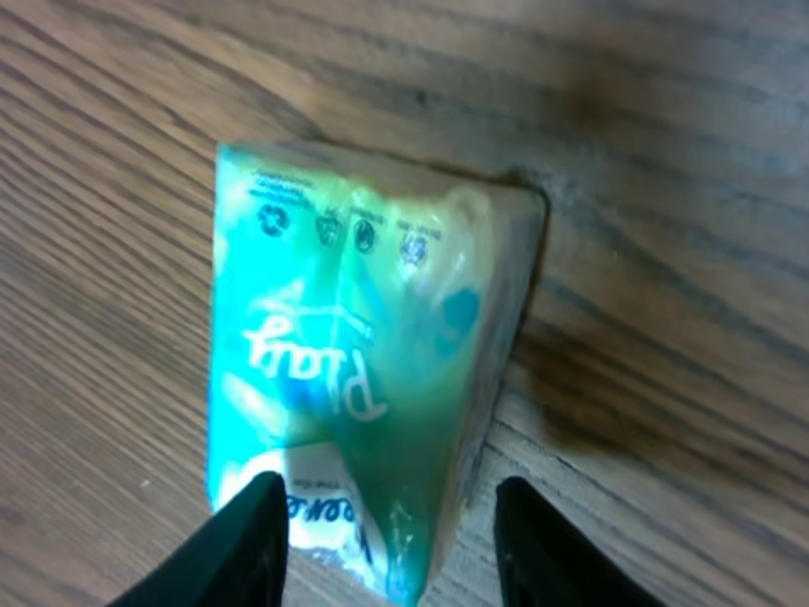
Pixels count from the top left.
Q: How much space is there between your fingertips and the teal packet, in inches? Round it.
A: 2 inches
